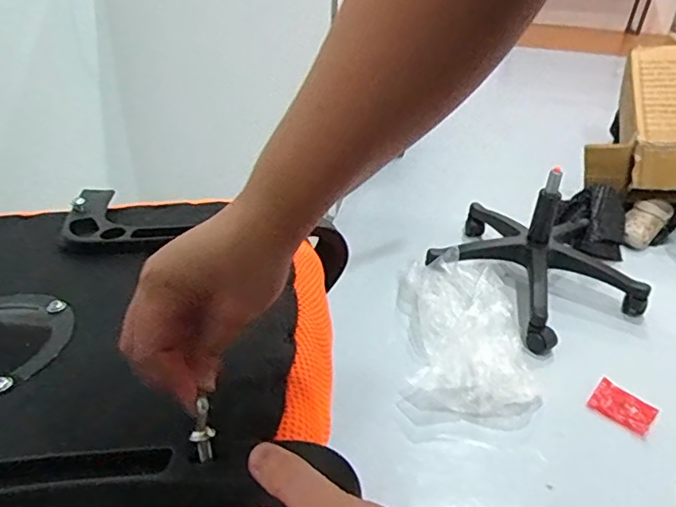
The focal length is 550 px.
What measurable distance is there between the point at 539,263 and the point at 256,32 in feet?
3.103

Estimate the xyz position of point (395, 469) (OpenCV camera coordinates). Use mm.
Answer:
(97, 363, 927)

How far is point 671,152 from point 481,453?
105.9 cm

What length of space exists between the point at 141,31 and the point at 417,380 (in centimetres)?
92.4

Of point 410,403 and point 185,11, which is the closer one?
point 410,403

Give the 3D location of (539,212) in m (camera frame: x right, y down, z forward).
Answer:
(0.465, -0.094, 1.264)

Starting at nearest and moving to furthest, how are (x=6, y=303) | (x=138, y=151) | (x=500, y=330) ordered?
1. (x=6, y=303)
2. (x=500, y=330)
3. (x=138, y=151)

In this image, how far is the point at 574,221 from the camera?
143.6 centimetres

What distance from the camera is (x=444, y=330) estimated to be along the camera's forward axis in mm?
1078

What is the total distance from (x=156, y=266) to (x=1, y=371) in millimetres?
156

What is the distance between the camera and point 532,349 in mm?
1099

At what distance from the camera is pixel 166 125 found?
54.68 inches

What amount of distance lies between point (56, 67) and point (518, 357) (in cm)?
106.5

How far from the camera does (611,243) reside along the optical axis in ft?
4.616

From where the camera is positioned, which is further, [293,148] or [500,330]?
[500,330]

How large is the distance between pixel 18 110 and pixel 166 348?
977mm

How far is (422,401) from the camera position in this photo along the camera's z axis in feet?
3.270

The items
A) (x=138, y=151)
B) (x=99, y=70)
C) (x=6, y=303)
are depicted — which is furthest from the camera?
(x=138, y=151)

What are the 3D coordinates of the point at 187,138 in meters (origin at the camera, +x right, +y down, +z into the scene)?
(-0.394, -0.301, 1.464)

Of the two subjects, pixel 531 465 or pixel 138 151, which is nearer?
pixel 531 465

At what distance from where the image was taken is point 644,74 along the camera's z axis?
1663 mm

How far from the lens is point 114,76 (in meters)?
1.204

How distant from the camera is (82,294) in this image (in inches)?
16.95
